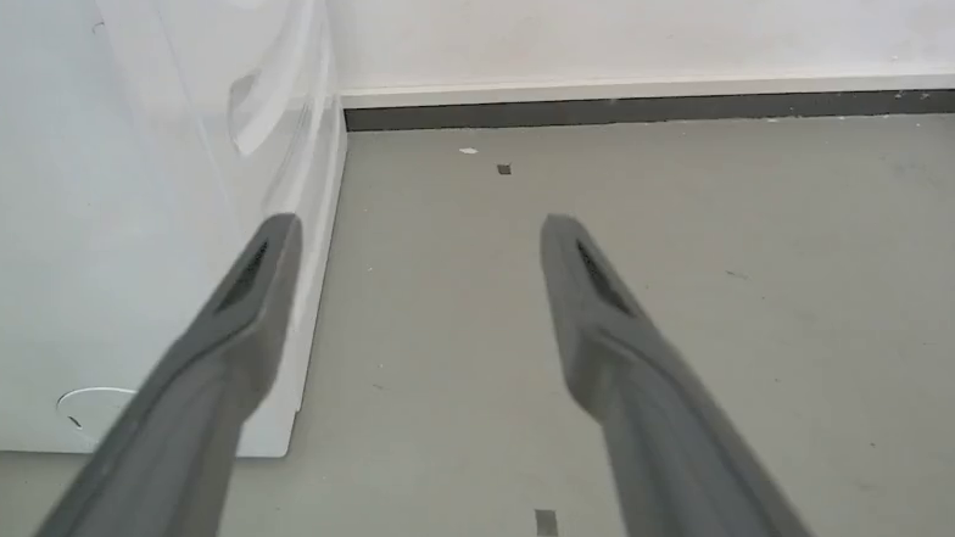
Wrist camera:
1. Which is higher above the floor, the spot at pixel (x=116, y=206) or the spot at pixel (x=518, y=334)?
the spot at pixel (x=116, y=206)
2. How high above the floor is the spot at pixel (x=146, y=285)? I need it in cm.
roughly 25.8 cm
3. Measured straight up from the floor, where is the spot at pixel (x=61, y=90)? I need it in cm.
roughly 39.2 cm
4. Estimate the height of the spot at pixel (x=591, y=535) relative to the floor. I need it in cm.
roughly 0.0 cm
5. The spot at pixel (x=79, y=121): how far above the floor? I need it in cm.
roughly 37.6 cm
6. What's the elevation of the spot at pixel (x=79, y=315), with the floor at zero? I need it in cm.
roughly 23.0 cm
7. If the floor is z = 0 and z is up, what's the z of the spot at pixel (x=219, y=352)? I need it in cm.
roughly 46.0 cm
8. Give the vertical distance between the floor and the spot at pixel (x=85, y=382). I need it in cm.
roughly 14.8 cm
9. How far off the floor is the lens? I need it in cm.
roughly 52.6 cm
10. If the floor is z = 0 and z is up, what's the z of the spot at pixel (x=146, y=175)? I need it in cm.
roughly 34.2 cm
